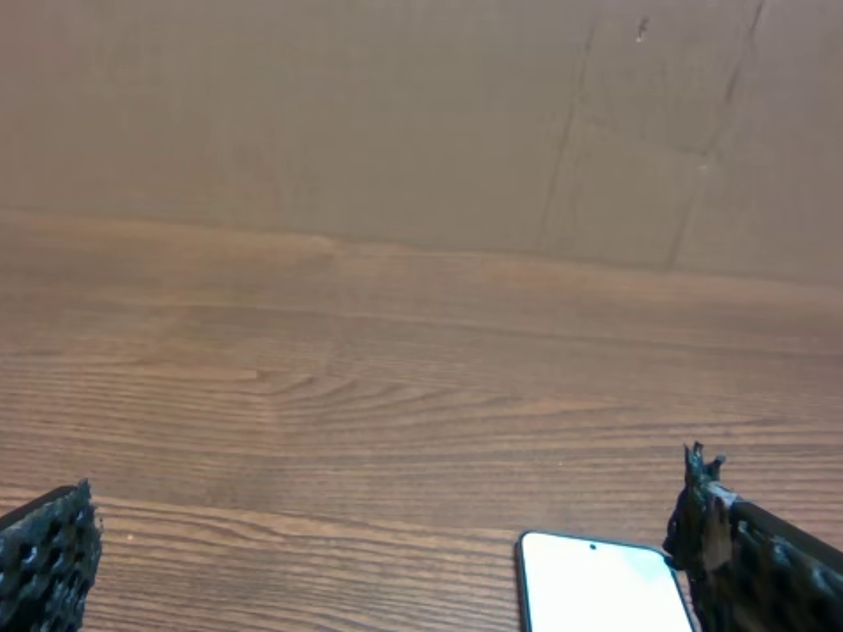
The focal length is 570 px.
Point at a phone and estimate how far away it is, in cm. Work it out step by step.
Position in the image: (601, 587)
Endpoints: (520, 581), (677, 581)
Apparent size = 677 - 520 = 157 px
Physical size ≈ 7.8 cm
Depth = focal length * physical size / apparent size = 570 * 7.8 / 157 = 28.3 cm
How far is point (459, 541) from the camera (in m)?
0.29
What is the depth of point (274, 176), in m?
0.60
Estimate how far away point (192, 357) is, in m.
0.41
